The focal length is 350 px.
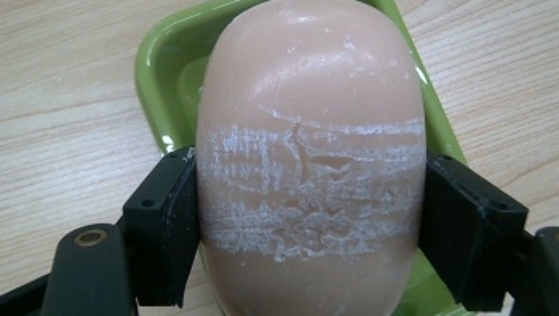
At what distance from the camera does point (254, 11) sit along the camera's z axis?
0.075m

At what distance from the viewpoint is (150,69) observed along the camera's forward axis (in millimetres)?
109

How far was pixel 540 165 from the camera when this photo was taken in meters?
0.155

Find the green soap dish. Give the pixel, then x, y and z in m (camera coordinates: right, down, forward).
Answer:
(171, 63), at (-0.037, -0.032, 0.118)

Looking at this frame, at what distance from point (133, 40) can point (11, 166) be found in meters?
0.072

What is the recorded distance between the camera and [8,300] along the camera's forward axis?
0.058 metres

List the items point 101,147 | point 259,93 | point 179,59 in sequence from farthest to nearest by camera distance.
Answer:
point 101,147, point 179,59, point 259,93

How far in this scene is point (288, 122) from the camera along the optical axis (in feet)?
0.216

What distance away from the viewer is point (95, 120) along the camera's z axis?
0.468 feet

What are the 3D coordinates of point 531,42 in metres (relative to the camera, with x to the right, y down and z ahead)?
(0.115, -0.053, 0.162)

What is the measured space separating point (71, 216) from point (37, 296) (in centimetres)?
8.6

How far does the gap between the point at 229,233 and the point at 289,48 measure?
1.56 inches

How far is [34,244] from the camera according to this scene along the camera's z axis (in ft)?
0.440

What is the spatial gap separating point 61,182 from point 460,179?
5.62 inches

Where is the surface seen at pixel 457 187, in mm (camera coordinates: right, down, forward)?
(37, 6, 72)

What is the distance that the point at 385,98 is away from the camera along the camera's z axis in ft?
0.225

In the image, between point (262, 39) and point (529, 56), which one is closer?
point (262, 39)

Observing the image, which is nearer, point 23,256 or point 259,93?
point 259,93

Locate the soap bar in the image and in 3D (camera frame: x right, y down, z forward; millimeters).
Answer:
(312, 166), at (6, 2, 67)
